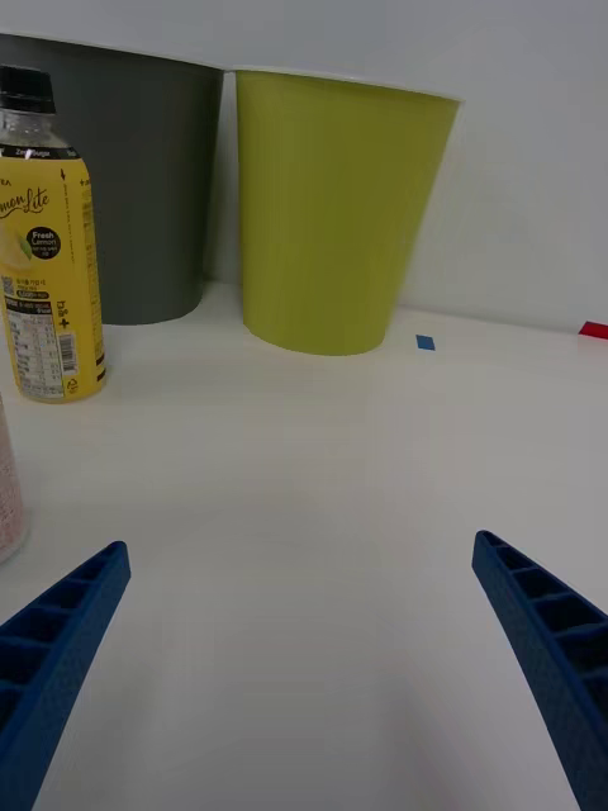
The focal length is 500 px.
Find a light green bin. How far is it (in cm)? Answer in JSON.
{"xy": [335, 209], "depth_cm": 40.8}
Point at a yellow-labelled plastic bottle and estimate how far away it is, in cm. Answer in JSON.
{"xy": [47, 242], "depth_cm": 30.2}
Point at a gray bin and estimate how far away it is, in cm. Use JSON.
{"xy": [141, 191], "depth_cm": 42.4}
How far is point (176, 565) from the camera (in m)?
0.255
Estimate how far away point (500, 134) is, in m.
0.525
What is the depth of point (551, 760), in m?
0.197
